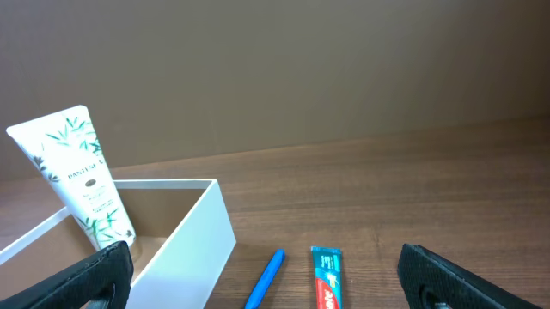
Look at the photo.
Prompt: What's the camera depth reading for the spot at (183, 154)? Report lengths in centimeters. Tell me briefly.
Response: Close to 67.0cm.

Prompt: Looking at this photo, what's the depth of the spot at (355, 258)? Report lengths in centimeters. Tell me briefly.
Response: 31.8cm.

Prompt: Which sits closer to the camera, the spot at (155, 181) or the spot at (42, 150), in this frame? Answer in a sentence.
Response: The spot at (42, 150) sits closer.

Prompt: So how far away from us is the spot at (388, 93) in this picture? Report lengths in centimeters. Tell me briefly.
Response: Estimated at 55.7cm.

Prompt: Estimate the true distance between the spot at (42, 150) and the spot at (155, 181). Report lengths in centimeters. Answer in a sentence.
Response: I'd say 12.1cm.

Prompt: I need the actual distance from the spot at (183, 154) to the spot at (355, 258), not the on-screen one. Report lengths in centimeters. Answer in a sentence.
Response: I get 48.2cm.

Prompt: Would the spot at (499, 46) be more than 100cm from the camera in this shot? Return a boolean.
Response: false

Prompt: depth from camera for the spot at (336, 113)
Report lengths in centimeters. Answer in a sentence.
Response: I'd estimate 58.6cm.

